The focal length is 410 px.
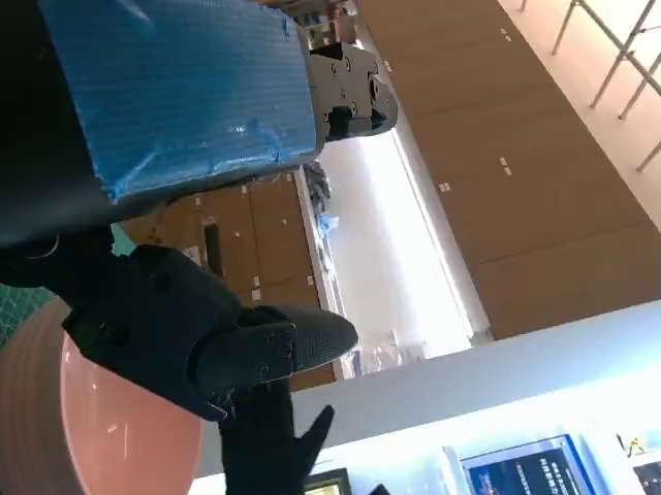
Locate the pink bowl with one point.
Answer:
[115,434]

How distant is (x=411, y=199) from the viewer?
2225 mm

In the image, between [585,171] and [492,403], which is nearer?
[492,403]

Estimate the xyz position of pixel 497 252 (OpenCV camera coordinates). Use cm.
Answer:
(72.4, 0.9, 173.9)

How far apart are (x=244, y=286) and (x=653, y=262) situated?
169.7 cm

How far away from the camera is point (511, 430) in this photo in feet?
3.29

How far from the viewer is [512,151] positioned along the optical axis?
1.98 meters

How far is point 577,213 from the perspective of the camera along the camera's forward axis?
5.711 feet

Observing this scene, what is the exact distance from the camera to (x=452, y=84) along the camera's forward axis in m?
2.28

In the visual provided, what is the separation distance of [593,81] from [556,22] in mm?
637

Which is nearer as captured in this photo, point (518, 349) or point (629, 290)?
point (518, 349)

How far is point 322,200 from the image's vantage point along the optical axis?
7.628 feet

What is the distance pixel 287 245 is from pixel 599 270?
1.34 m

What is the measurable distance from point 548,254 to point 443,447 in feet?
3.36

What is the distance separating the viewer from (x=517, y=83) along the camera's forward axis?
218.8 cm

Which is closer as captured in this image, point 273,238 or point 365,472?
point 365,472

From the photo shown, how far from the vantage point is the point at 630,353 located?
0.92 meters

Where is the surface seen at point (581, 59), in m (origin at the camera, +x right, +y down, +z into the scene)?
(1.665, -1.260, 2.640)
